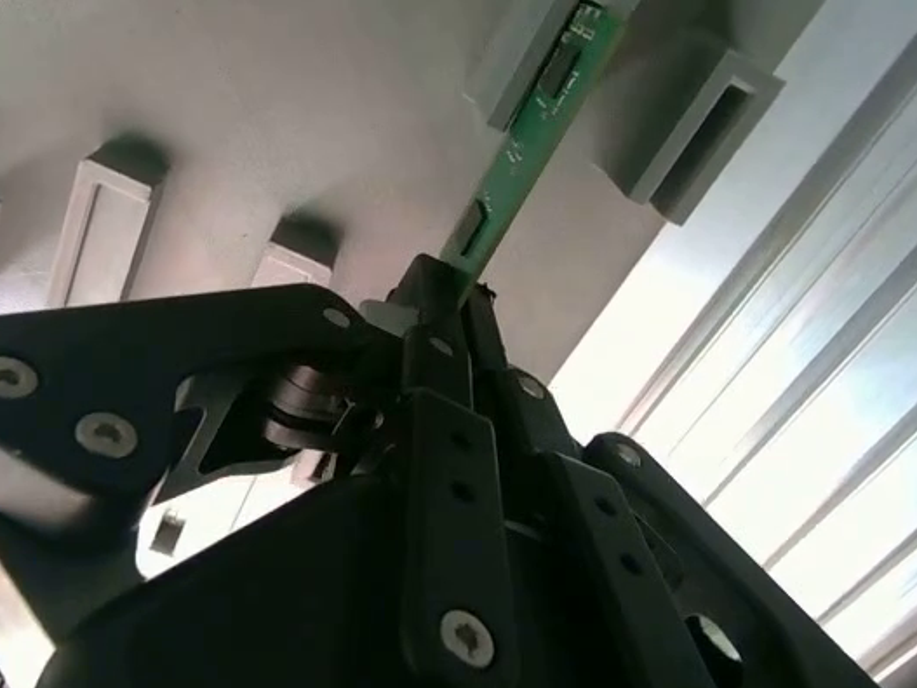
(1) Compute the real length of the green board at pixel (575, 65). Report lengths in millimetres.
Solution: About 59 millimetres
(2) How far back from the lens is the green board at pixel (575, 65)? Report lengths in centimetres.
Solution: About 13.7 centimetres
